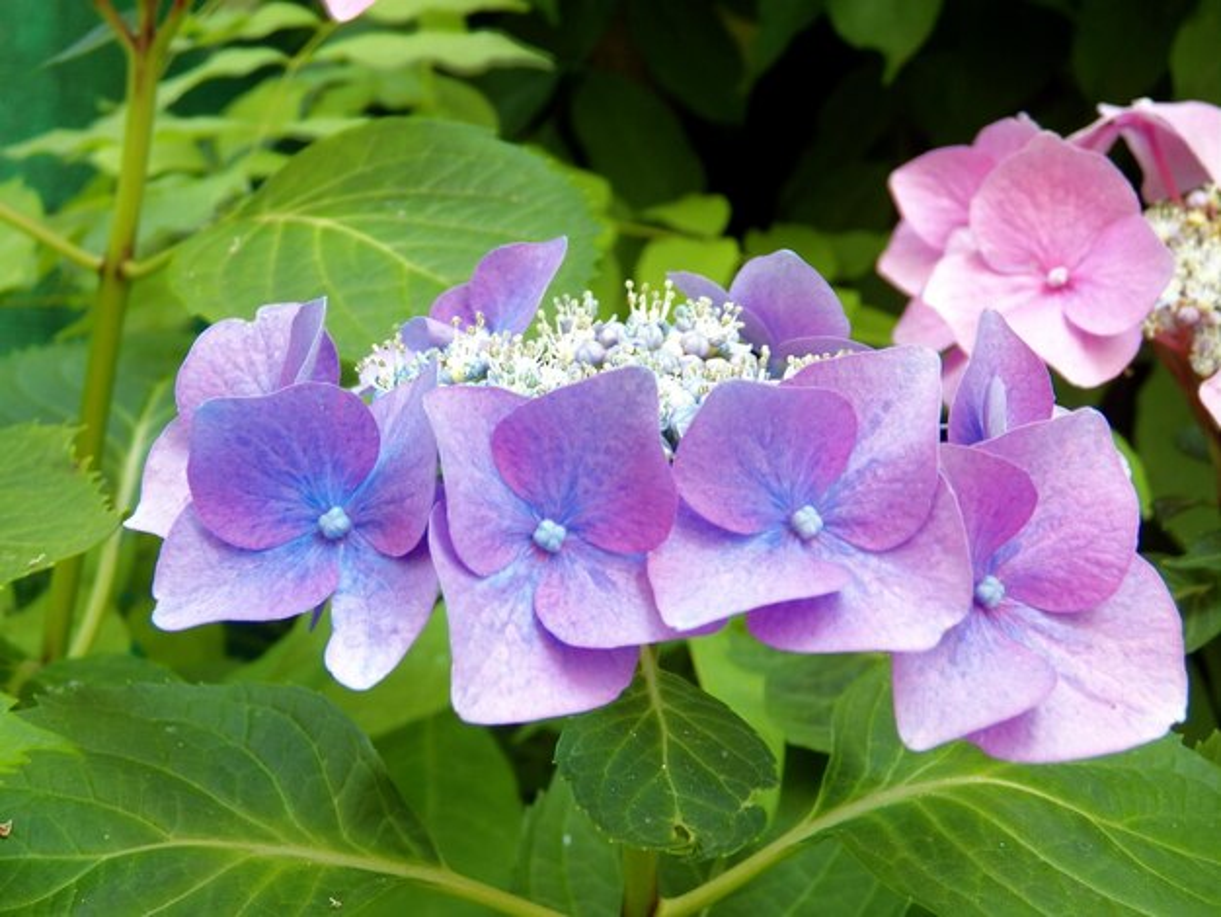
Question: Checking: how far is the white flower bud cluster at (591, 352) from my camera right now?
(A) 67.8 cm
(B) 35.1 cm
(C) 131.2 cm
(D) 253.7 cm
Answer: B

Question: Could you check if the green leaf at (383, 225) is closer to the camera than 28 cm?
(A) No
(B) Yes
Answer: A

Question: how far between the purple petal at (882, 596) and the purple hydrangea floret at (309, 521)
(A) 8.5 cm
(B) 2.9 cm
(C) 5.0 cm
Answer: A

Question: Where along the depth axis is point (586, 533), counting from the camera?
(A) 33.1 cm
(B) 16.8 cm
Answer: A

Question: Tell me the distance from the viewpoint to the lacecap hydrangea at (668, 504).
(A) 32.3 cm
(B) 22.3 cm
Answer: A

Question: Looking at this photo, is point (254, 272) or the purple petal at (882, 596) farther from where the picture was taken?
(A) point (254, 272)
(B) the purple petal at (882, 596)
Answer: A

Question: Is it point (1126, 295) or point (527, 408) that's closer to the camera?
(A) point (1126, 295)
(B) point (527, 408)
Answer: B

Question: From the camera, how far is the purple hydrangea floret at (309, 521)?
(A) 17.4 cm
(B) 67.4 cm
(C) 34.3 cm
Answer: C

